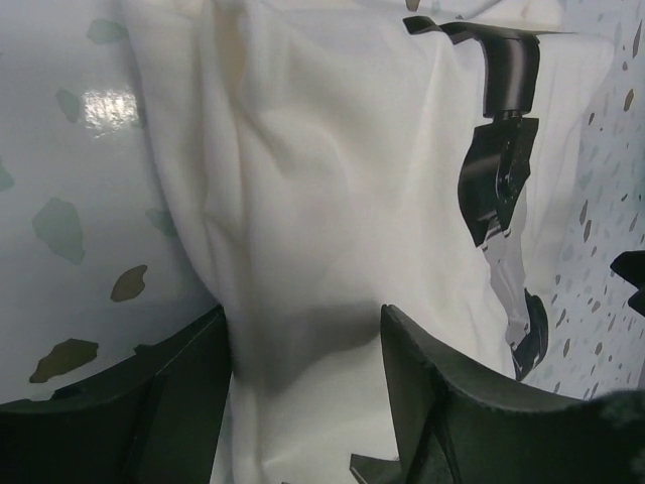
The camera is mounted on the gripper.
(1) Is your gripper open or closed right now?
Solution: My gripper is open.
(2) Distance between pixel [151, 189] and the white shirt seen at [323, 182] please
Solution: approx. 0.055m
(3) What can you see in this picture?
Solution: A piece of white fabric with a black printed design lies on a pale speckled surface, with my two dark gripper fingers over it.
(4) What's the camera depth reading for pixel [505, 322]?
Solution: approx. 0.218m
(5) Tell me how far into the scene pixel [238, 18] sits, measured from the camera.
Solution: approx. 0.094m
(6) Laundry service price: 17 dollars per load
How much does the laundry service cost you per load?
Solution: 17 dollars
(7) depth of the white shirt seen at [323, 182]
Solution: approx. 0.126m
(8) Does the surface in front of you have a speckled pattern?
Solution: Yes, it does.
